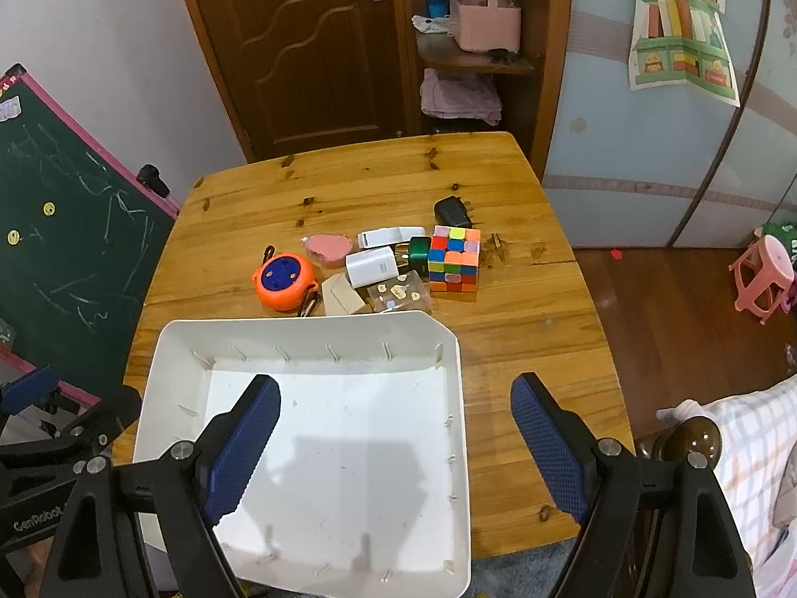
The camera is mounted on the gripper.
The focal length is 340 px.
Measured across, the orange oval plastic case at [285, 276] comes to 7 cm.
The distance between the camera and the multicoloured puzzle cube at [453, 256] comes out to 36 cm.
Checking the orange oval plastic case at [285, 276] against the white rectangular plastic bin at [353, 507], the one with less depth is the white rectangular plastic bin.
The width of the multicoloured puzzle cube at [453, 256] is 5 cm.
